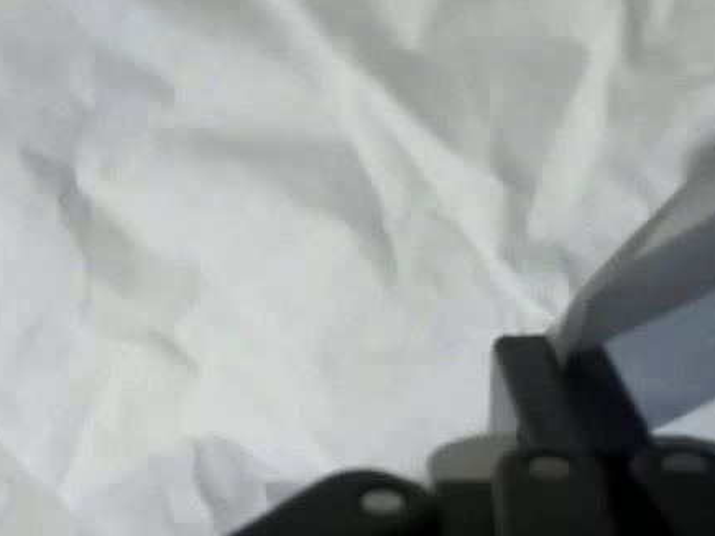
> Let me know the depth of pixel (318, 5).
A: 2.2 in
B: 5.1 in
C: 3.4 in
D: 7.6 in
D: 7.6 in
> Report the point-to-point distance between pixel (86, 125) and pixel (558, 346).
A: 3.8 in
B: 7.4 in
A: 3.8 in
> please estimate depth for pixel (244, 390)
A: 4.6 in
B: 2.4 in
C: 8.7 in
C: 8.7 in
> What's the camera depth reading for pixel (117, 198)?
A: 5.3 in
B: 8.4 in
B: 8.4 in
> What is the true 3D distance from pixel (84, 71) to pixel (117, 198)?
0.9 in
> More than 3 in between the camera and pixel (558, 346)?
A: Yes
B: No
A: Yes
